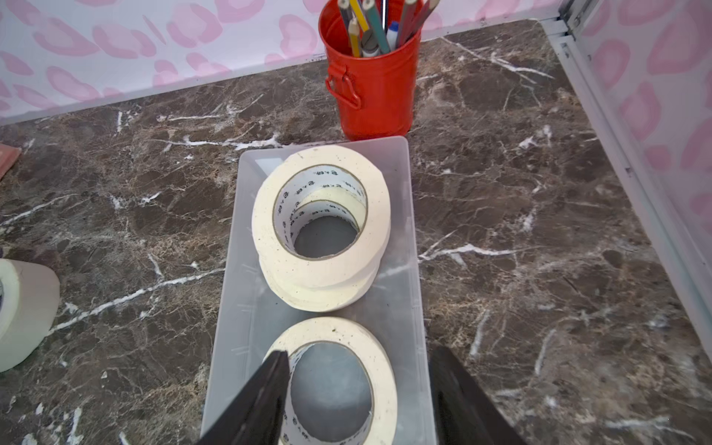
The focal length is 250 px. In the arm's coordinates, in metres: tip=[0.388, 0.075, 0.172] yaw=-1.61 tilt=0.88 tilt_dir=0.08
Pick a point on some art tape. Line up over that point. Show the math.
Art tape: pixel (320, 181)
Going straight down, the gripper lands at: (374, 351)
Error right in the image ≈ -0.048 m
Error up in the image ≈ 0.139 m
Image right, in the arm's axes = (cos(yaw), sin(yaw)) = (cos(-1.61), sin(-1.61)) = (-0.039, -0.999)
Image up, in the arm's axes = (-sin(yaw), cos(yaw)) = (0.999, -0.039)
Move = error right × image right + error up × image up = -0.048 × (-0.039, -0.999) + 0.139 × (0.999, -0.039) = (0.141, 0.043) m
Goal = tip + move = (0.388, 0.075) + (0.141, 0.043) = (0.529, 0.118) m
Distance to move = √(0.141² + 0.043²) = 0.147 m
Lined up before the move (within 0.02 m)? 0.147 ≥ 0.02, so no
